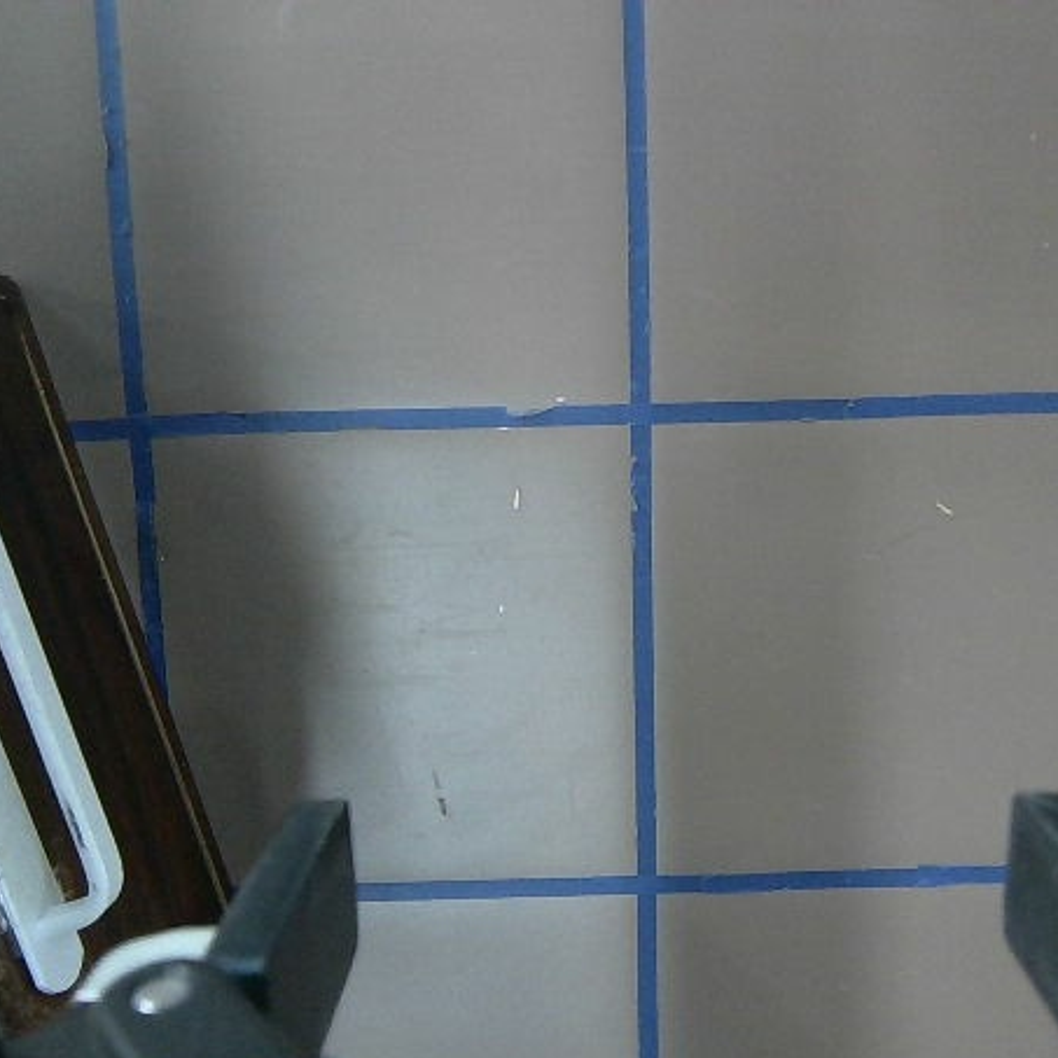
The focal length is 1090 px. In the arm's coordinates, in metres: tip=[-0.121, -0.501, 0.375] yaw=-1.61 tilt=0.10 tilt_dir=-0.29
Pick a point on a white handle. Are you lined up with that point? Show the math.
White handle: at (50, 921)
Spot straight below the gripper: (625, 551)
Error right in the image ≈ -0.199 m
Error up in the image ≈ -0.105 m
Image right, in the arm's axes = (cos(yaw), sin(yaw)) = (cos(-1.61), sin(-1.61)) = (-0.039, -0.999)
Image up, in the arm's axes = (-sin(yaw), cos(yaw)) = (0.999, -0.039)
Move = error right × image right + error up × image up = -0.199 × (-0.039, -0.999) + (-0.105) × (0.999, -0.039) = (-0.097, 0.203) m
Goal = tip + move = (-0.121, -0.501) + (-0.097, 0.203) = (-0.218, -0.298) m
Length of the move = √((-0.097)² + 0.203²) = 0.225 m
Lined up (within 0.02 m)? 0.225 ≥ 0.02, so no
